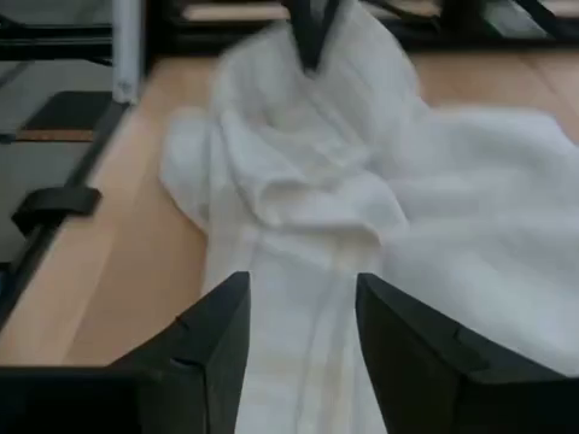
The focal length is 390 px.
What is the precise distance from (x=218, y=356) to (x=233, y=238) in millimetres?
187

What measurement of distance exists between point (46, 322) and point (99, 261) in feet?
0.155

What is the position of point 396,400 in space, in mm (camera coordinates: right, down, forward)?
(22, 37, 80)

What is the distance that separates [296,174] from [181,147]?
0.377 feet

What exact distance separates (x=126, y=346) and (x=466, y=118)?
291 millimetres

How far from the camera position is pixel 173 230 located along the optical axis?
10.35 inches

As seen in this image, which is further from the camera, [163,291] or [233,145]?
[233,145]

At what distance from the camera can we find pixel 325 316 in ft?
0.707

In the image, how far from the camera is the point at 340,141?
11.63 inches

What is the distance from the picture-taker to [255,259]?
0.241 m

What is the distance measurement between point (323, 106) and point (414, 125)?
2.95 inches

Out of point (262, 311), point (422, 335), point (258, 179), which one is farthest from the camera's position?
point (258, 179)

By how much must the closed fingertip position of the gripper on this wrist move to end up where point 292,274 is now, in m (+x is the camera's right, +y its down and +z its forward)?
(-0.003, 0.015, 0.126)

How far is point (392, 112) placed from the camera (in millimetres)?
309

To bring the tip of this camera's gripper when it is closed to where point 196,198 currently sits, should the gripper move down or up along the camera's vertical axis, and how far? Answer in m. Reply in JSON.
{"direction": "up", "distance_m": 0.032}

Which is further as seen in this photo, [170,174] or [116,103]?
[116,103]

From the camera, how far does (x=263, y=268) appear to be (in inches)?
9.35

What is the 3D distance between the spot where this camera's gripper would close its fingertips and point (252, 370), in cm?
10.6

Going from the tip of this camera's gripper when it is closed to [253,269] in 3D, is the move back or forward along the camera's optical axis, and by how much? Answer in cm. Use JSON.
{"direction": "forward", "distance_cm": 12.7}

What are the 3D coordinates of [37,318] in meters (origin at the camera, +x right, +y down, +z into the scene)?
(-0.145, 0.059, 0.216)

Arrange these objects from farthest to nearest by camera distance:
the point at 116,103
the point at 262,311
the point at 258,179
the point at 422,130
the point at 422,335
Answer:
the point at 116,103, the point at 422,130, the point at 258,179, the point at 262,311, the point at 422,335

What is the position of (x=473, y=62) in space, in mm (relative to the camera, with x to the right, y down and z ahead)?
(200, -169, 437)

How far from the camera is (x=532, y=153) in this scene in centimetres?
29.3

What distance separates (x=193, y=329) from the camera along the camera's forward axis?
69 mm

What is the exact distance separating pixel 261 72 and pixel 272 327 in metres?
0.190

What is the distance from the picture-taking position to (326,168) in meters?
0.279

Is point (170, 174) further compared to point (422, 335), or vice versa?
point (170, 174)
